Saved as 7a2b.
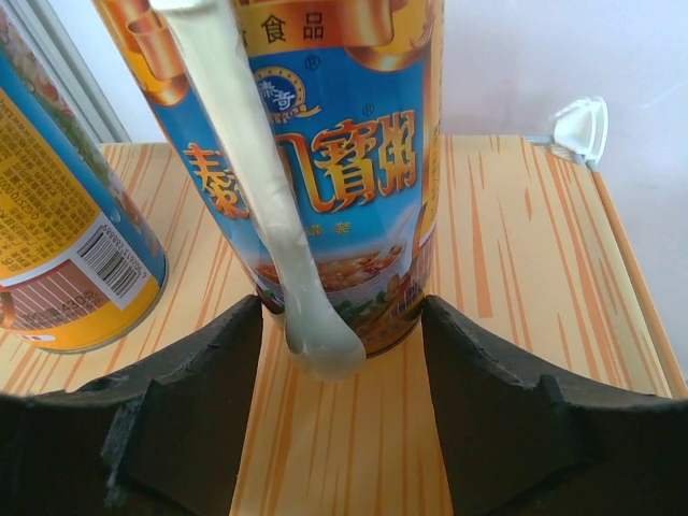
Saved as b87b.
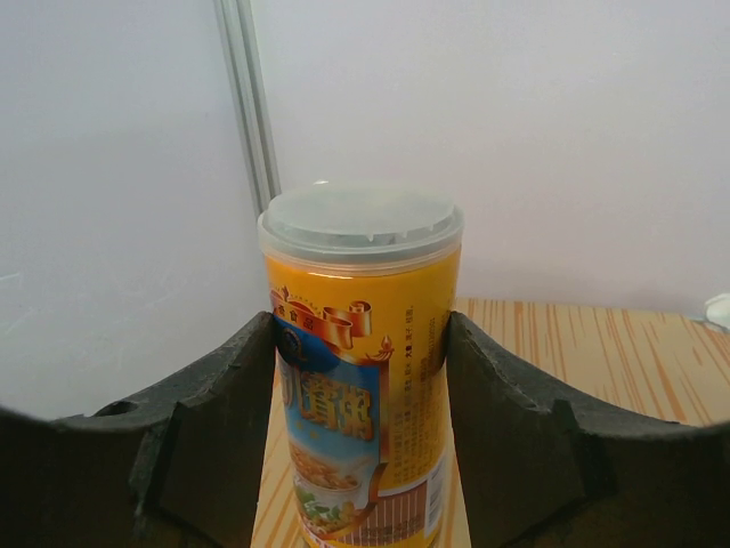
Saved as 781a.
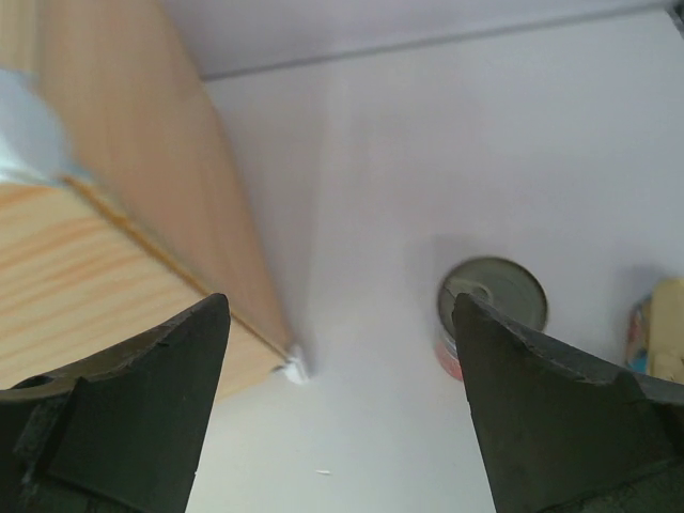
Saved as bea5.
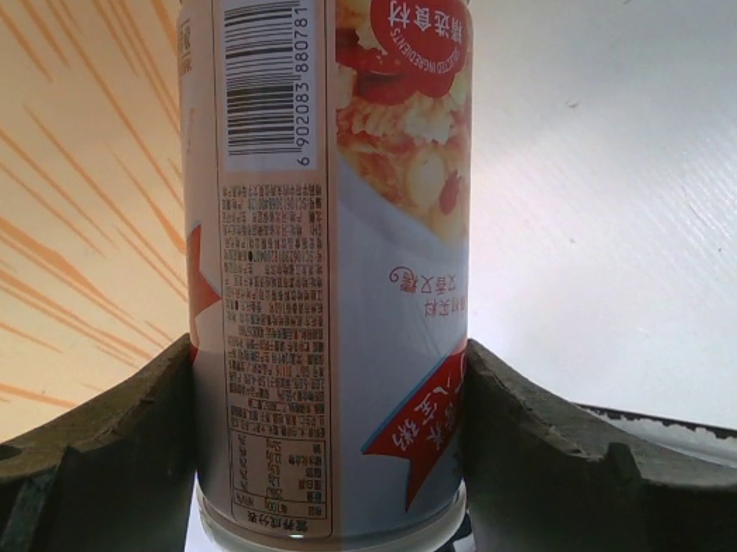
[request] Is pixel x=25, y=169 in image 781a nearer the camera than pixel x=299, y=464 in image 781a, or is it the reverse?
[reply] pixel x=25, y=169 in image 781a
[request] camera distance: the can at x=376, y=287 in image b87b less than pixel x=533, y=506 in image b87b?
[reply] no
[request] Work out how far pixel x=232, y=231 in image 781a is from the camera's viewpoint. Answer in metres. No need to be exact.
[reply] 0.35 m
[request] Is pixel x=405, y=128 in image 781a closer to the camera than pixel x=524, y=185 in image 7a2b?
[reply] no
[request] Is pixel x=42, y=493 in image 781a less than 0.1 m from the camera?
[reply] yes
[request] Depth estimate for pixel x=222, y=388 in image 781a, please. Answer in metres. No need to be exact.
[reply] 0.36 m
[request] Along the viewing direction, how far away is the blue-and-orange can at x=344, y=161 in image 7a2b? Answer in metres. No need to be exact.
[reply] 0.08 m
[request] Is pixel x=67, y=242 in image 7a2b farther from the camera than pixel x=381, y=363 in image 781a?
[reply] no
